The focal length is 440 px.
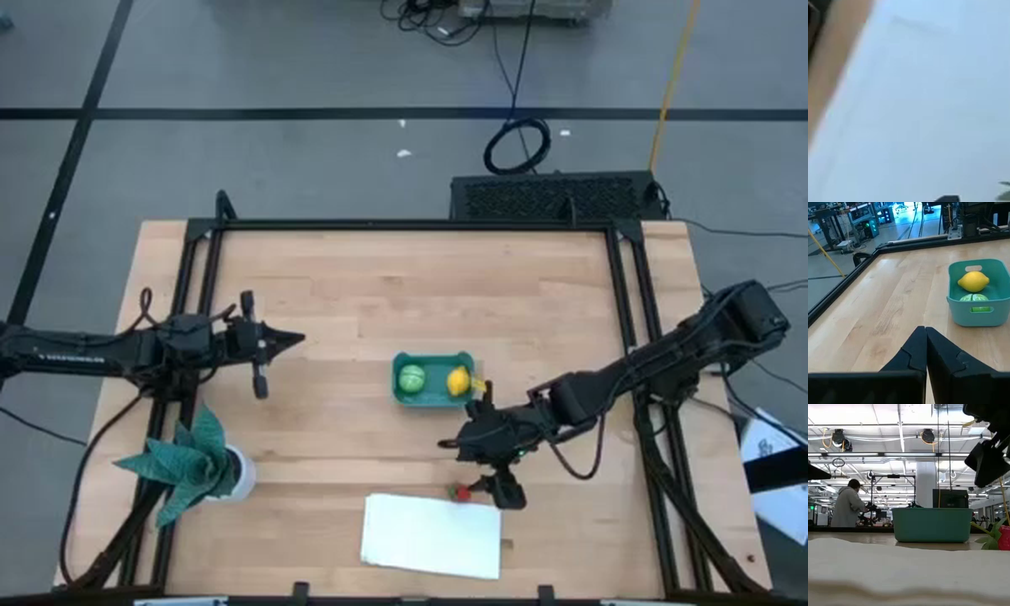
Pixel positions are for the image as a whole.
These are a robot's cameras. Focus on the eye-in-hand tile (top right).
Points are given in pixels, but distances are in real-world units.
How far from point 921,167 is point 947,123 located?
0.98 inches

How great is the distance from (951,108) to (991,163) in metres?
0.037

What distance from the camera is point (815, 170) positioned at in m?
0.244

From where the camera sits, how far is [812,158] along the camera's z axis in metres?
0.247

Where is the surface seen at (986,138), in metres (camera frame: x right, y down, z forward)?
(0.036, 0.017, 0.203)

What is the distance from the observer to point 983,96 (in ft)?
0.694

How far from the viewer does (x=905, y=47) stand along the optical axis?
0.244 metres

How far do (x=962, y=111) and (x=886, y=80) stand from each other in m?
0.049

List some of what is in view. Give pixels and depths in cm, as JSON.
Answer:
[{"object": "white cloth", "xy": [941, 69], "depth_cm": 22.9}]

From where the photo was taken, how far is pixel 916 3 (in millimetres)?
249

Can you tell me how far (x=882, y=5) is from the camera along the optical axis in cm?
25.9

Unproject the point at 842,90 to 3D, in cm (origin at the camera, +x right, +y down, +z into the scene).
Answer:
(-3.4, -0.5, 25.4)

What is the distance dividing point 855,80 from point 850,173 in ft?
0.168

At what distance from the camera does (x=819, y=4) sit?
11.65 inches

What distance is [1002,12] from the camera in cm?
22.2
